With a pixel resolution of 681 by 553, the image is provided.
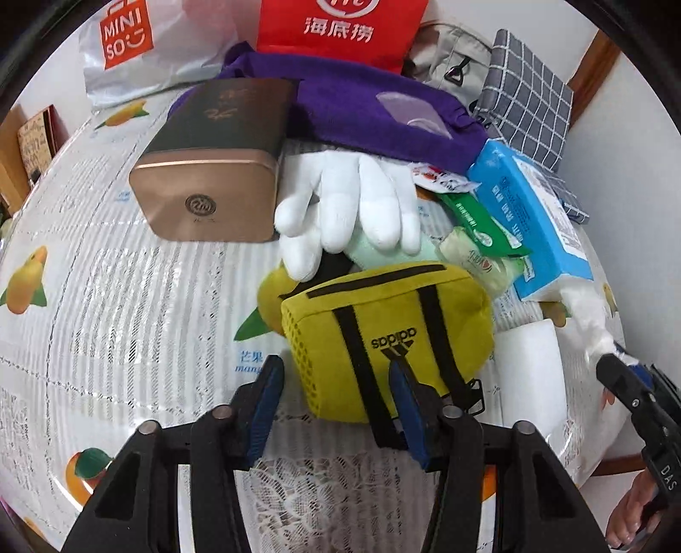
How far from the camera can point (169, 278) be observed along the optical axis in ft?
0.434

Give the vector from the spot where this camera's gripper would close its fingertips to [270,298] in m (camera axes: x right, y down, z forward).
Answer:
(-0.036, -0.033, 0.011)

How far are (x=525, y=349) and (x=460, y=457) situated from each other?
117 mm

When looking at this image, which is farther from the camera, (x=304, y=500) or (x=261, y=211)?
(x=261, y=211)

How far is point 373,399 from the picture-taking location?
11.0 centimetres

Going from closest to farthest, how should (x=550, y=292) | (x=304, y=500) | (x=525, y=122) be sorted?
1. (x=304, y=500)
2. (x=550, y=292)
3. (x=525, y=122)

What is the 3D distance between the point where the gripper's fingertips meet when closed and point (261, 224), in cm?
8.7

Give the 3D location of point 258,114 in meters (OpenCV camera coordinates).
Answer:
(-0.044, -0.103, 0.117)

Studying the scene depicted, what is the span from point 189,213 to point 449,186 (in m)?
0.195

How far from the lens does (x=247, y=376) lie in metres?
0.121

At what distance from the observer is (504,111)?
0.272 metres

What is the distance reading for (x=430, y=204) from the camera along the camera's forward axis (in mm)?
208

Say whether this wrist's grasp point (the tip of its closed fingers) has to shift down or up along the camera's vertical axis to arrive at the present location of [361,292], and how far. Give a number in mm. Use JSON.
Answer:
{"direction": "up", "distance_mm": 36}

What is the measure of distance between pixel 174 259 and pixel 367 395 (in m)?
0.134

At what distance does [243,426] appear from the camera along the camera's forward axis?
0.235 feet

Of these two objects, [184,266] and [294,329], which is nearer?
[294,329]

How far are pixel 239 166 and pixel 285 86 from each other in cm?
10.4

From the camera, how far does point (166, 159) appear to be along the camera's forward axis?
0.093m

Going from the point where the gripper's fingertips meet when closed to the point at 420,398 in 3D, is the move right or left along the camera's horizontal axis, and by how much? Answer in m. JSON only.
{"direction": "right", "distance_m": 0.029}

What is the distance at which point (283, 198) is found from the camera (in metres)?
0.128

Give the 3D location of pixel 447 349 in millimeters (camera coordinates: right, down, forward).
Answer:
(57, 27, 125)

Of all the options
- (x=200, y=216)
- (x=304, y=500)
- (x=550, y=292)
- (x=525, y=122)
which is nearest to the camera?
(x=304, y=500)

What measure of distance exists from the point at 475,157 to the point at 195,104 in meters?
0.263

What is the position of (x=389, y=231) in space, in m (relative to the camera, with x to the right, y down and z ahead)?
(0.030, -0.036, 0.143)

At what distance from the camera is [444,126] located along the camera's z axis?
275mm

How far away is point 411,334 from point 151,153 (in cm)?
16.0

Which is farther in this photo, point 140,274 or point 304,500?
point 140,274
